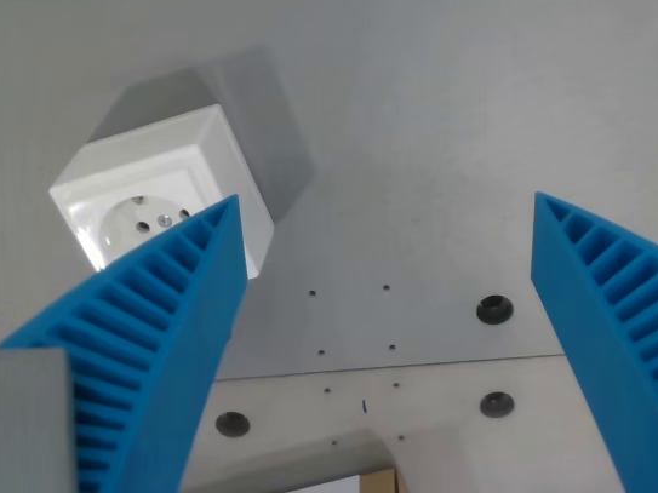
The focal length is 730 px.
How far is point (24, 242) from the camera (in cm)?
34.1
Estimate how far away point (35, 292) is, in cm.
35.3
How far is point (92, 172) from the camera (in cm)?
28.1
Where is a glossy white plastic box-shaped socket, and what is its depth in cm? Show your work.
Position in the image: (132, 183)
Endpoints: (77, 239), (254, 184)
Size in the image = √((254 - 77)² + (239 - 184)²) = 185 px
Actual size ≈ 7.4 cm
Distance = focal length × actual size / size in the image = 730 × 7.4 / 185 = 29.2 cm
